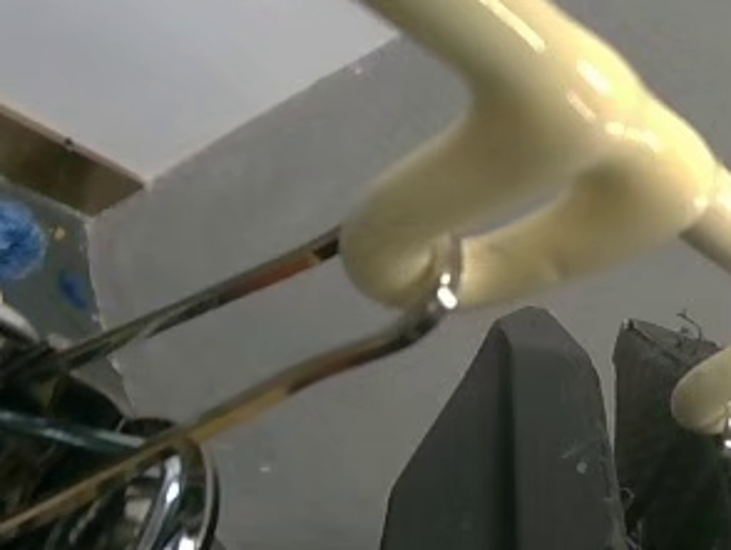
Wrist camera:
Can you tell how far the surface at (533,38) is from the camera (centimetres)? Just the number.
6.2
Distance between the surface at (583,501) and the surface at (563,85) please
Report lengths in centimetres. Just the number.
2.9
please estimate depth for the surface at (647,230)
Report lengths in centimetres. Just the number.
6.9
The surface at (583,501) is how far from the camera (centimetres)? Just the number.
6.7
Give me the range from the camera to the surface at (563,85). Report lengths in centimetres. Just the number.
6.4
